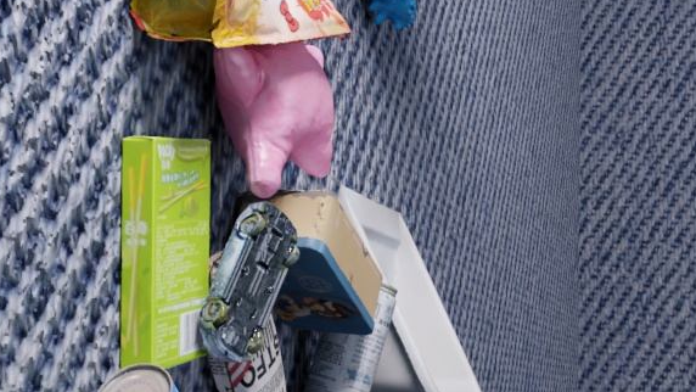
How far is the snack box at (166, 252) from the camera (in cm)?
77.5
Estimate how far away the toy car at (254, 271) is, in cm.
81.4
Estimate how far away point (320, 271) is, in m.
0.909
